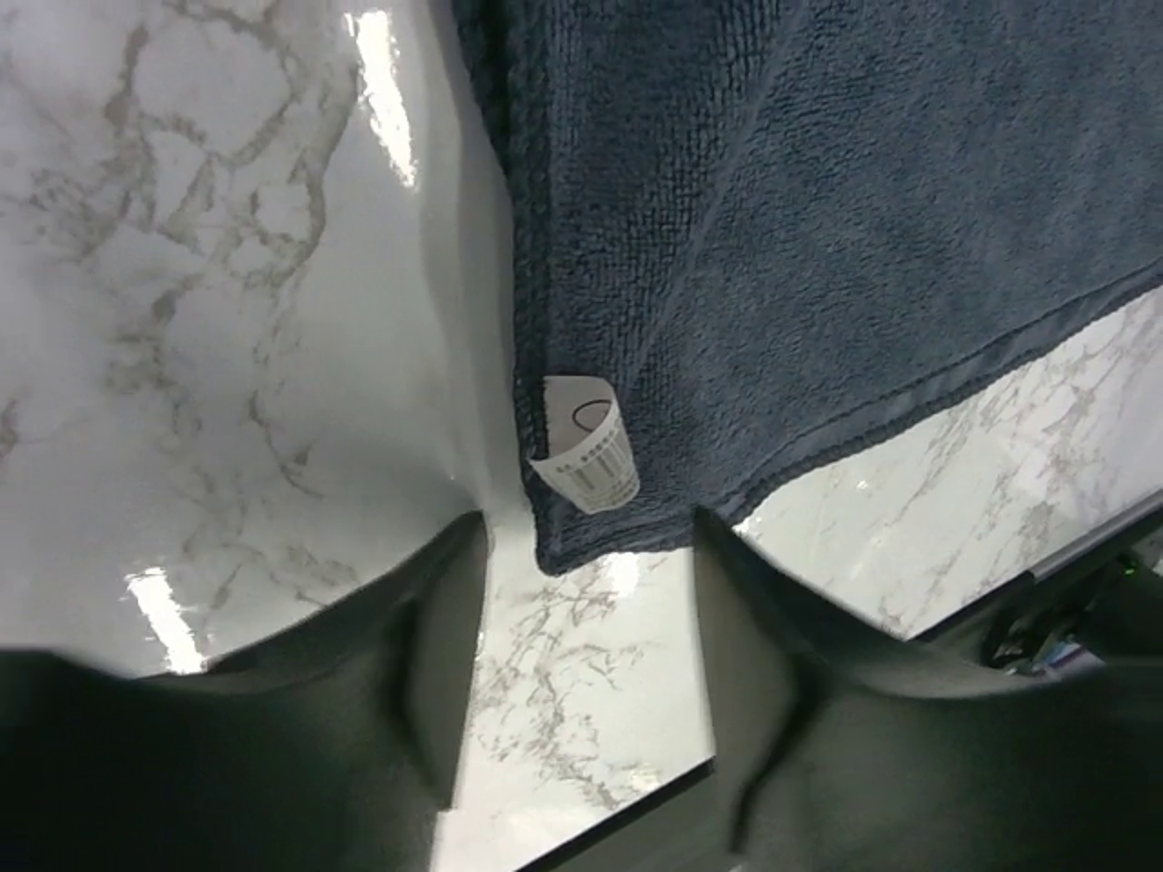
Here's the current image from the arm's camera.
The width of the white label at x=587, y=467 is 0.015 m.
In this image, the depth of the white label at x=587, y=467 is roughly 0.133 m.
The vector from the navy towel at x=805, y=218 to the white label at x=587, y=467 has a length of 0.068 m.
